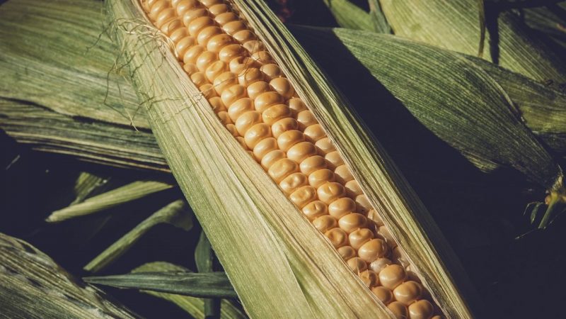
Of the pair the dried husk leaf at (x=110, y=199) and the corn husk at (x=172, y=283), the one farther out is the dried husk leaf.
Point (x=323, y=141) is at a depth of 23.4 centimetres.
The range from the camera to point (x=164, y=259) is 31.4 centimetres.
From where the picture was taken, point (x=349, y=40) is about 28.9 centimetres away.
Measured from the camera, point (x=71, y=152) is 29.9 centimetres away.
